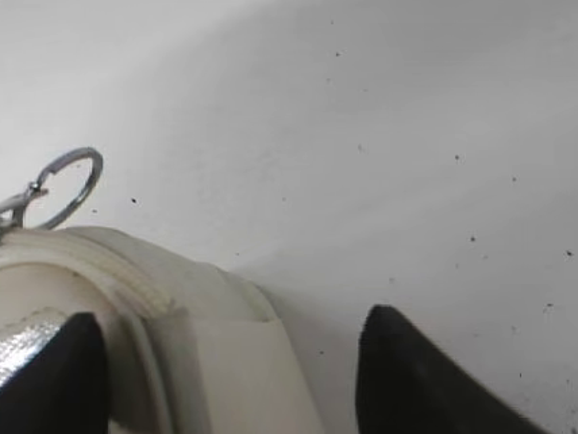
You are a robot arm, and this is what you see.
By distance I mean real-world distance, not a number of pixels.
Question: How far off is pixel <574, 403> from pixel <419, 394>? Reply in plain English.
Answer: I'd say 15.4 cm.

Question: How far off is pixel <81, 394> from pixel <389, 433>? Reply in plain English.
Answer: I'd say 4.7 cm.

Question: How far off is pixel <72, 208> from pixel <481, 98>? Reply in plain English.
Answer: I'd say 16.1 cm.

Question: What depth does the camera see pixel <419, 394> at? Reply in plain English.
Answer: About 9.0 cm.

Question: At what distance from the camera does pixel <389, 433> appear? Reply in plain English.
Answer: It's roughly 10.3 cm from the lens.

